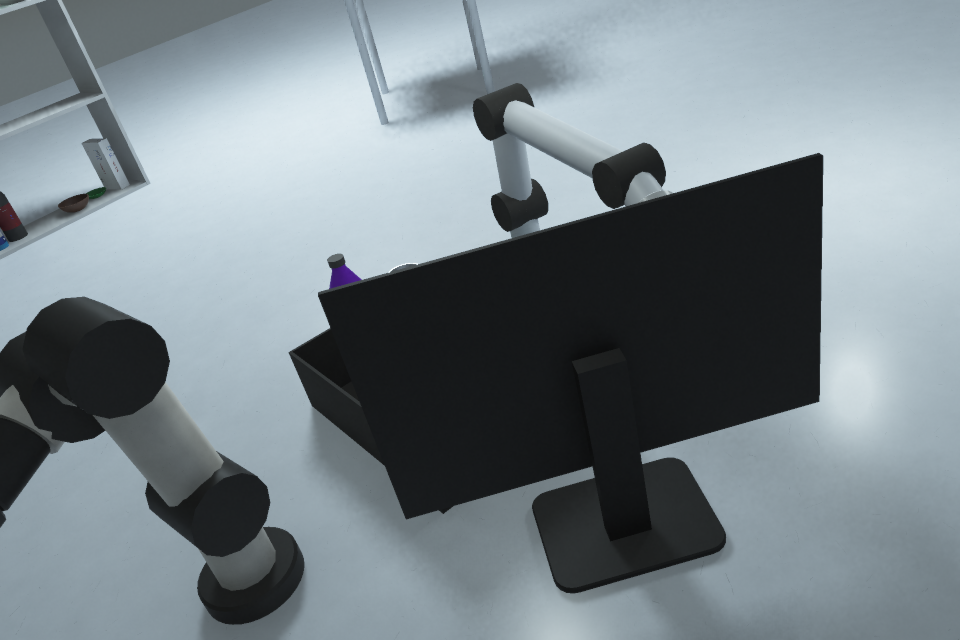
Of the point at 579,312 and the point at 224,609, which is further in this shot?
the point at 224,609

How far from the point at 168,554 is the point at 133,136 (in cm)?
265.2

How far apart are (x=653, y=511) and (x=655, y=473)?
0.222 ft

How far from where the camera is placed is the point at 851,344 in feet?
3.959

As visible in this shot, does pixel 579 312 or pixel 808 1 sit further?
pixel 808 1

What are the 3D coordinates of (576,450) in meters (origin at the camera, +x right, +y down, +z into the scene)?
(0.115, 0.156, 0.932)

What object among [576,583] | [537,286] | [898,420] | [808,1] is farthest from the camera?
[808,1]

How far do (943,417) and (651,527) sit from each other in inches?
16.93

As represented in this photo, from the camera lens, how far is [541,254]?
78.9 centimetres

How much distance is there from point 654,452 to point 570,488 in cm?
13.6

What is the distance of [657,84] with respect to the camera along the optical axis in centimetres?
240.0

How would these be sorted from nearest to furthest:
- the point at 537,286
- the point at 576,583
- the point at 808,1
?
the point at 537,286, the point at 576,583, the point at 808,1

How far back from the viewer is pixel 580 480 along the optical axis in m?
1.096

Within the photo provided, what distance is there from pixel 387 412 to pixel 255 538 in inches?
11.88

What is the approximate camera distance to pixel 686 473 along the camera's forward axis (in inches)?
41.32

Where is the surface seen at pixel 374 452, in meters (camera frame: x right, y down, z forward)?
(-0.165, 0.207, 1.220)

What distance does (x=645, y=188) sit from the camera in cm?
111.3

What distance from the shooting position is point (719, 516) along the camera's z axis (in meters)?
0.991

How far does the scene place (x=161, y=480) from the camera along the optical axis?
0.905m

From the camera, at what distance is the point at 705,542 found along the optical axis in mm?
951

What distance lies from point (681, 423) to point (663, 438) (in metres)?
0.029

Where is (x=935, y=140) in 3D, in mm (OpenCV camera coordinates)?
(993, -391, 1699)
